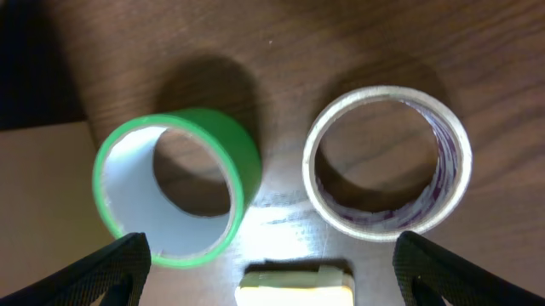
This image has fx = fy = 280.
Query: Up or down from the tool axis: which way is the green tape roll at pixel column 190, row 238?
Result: down
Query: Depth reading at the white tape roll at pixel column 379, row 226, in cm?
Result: roughly 17.2 cm
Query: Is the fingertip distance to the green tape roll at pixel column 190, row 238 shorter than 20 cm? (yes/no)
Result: yes
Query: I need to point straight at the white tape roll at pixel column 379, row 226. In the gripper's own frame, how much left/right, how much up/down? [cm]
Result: right by 6.8 cm; down by 4.3 cm
